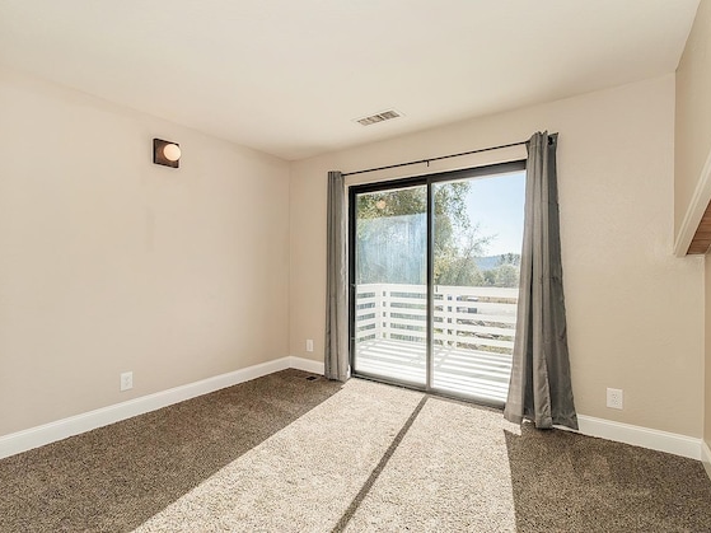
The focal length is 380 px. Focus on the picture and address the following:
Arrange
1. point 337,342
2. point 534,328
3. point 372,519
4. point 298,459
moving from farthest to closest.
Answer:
point 337,342 → point 534,328 → point 298,459 → point 372,519

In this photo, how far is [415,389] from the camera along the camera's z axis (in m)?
3.60

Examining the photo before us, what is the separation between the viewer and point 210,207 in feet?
11.5

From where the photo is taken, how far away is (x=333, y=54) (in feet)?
7.31

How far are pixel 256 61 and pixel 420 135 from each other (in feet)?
5.63

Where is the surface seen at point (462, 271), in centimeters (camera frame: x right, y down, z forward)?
(94, 4, 344)

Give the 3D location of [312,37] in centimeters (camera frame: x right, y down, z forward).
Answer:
(-24, -124, 207)

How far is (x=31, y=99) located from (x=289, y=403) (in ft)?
9.31

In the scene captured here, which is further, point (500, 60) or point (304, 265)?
point (304, 265)

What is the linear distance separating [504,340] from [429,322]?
0.64 m

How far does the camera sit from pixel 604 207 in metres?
2.71

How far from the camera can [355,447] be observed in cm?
248

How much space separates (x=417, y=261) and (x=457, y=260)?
371 mm

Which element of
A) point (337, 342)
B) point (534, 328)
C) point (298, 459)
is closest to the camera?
point (298, 459)

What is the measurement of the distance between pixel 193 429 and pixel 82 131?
226 cm

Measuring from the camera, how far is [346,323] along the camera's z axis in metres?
3.90

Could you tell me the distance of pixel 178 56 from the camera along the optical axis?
7.28 ft

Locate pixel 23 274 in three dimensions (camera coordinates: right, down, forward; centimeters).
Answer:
(-213, 5, 236)

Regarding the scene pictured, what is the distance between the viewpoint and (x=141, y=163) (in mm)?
2987

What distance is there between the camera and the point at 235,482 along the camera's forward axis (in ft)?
6.71

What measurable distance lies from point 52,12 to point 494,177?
3.06 meters

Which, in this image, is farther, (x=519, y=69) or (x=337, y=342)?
(x=337, y=342)

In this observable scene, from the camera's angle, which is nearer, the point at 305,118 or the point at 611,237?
the point at 611,237
